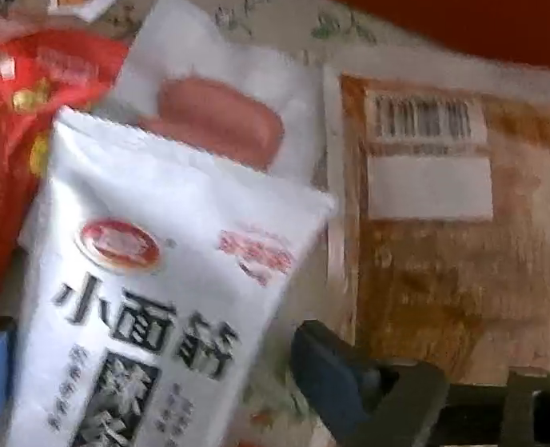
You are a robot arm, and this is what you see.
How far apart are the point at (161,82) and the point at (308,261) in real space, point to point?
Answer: I get 2.7 in.
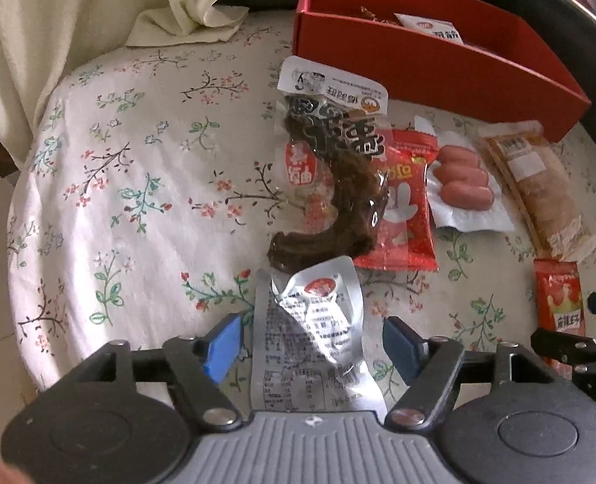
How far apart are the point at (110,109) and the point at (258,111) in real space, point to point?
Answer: I get 5.1 in.
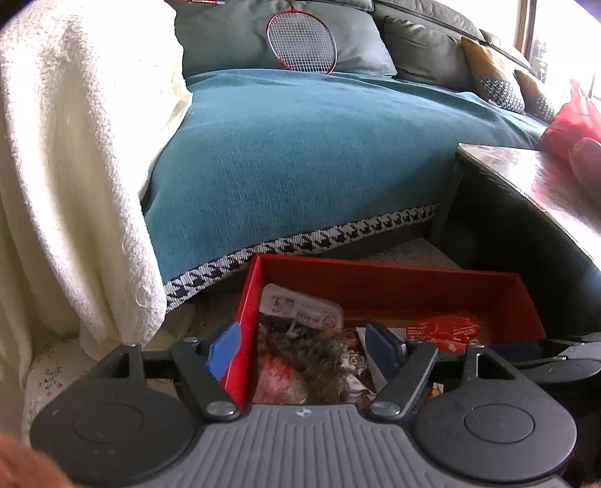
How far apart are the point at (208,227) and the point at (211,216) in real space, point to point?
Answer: I get 0.4 in.
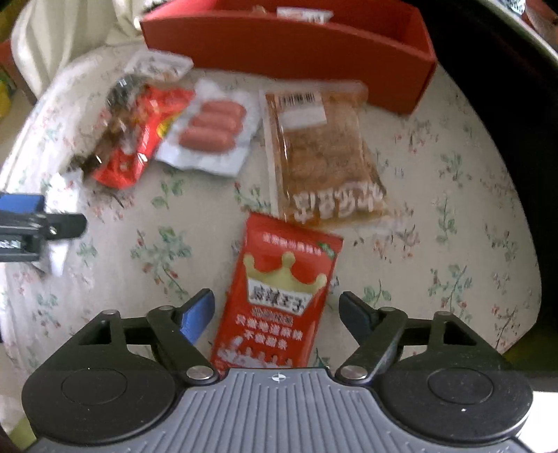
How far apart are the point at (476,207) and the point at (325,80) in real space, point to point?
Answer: I get 6.9 in.
